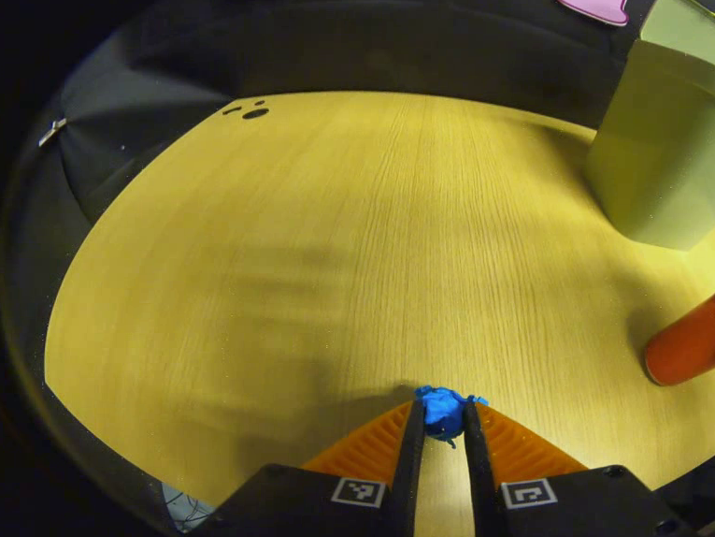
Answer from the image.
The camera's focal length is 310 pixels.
The nearer to the camera, of the wooden worktop at (364, 238) and the blue crumpled paper at (440, 408), is the blue crumpled paper.
Pixel (286, 329) has a depth from the camera of 22cm.
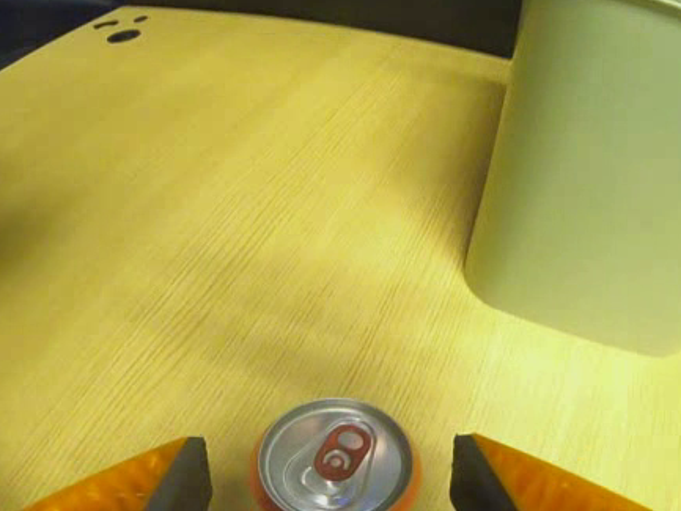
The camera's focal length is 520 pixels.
The nearer to the camera, of the wood-grain tabletop at (136, 191) and pixel (84, 107), is the wood-grain tabletop at (136, 191).
Pixel (228, 291) has a depth from the camera of 32cm.
